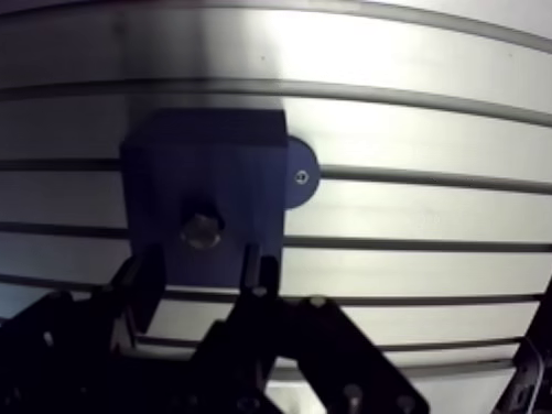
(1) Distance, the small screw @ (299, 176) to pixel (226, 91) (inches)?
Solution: 2.6 inches
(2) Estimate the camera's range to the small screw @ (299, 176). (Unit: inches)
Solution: 9.8 inches
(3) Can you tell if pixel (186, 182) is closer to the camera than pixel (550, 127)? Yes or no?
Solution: yes
